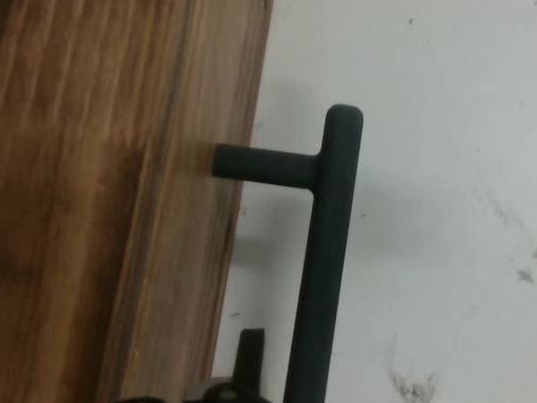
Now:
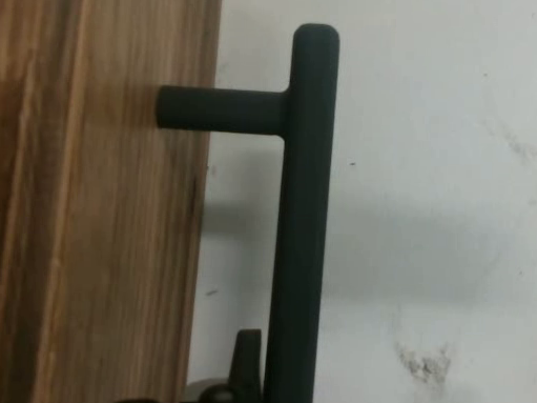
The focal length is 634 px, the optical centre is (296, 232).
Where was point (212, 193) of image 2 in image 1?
[242, 229]
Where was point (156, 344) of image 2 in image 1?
[193, 354]
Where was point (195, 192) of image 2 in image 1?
[230, 228]
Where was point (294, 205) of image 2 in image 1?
[320, 249]
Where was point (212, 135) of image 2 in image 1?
[245, 184]
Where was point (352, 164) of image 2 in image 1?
[362, 215]
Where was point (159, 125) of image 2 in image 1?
[213, 174]
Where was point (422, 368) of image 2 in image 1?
[411, 392]
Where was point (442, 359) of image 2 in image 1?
[428, 386]
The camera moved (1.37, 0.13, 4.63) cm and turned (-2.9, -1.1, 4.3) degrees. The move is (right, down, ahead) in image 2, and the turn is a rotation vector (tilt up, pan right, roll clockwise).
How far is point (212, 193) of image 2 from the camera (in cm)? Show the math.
In image 1: (242, 229)
Lens distortion: small
Corrected for the turn = (242, 229) rotated by (2.9, 1.1, -4.3) degrees = (253, 201)
Disparity in x = 253 - 212 = 41 px
Pixels from centre = 253 - 296 = -43 px
Depth = (focal length × move right - pixels from centre × move ahead) / disparity = (634 × 1.37 - (-43) × 4.63) / 41 = (868.58 - (-199.09)) / 41 = 1067.67 / 41 = 26.0 cm
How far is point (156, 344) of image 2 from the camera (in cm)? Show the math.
In image 1: (193, 354)
Lens distortion: small
Corrected for the turn = (193, 354) rotated by (2.9, 1.1, -4.3) degrees = (214, 328)
Disparity in x = 214 - 156 = 58 px
Pixels from centre = 214 - 296 = -82 px
Depth = (focal length × move right - pixels from centre × move ahead) / disparity = (634 × 1.37 - (-82) × 4.63) / 58 = (868.58 - (-379.66)) / 58 = 1248.24 / 58 = 21.5 cm
